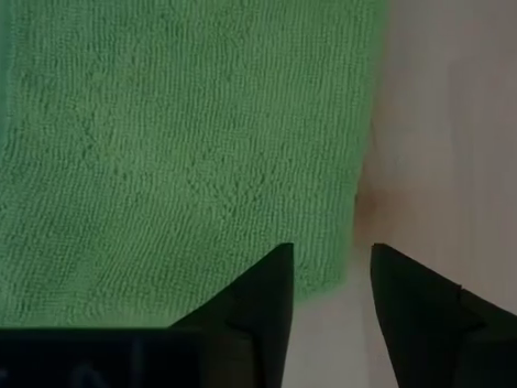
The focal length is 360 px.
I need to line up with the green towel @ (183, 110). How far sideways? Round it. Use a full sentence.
To be in line with the green towel @ (183, 110), the fingertips should slide 6 cm to the left.

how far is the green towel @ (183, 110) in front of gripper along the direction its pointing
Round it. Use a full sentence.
Along the tool axis, the green towel @ (183, 110) sits beyond the tool tip by 6 cm.

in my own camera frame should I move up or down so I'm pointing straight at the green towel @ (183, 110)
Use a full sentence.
Seen from the hand camera, aiming at the green towel @ (183, 110) calls for a shift up.

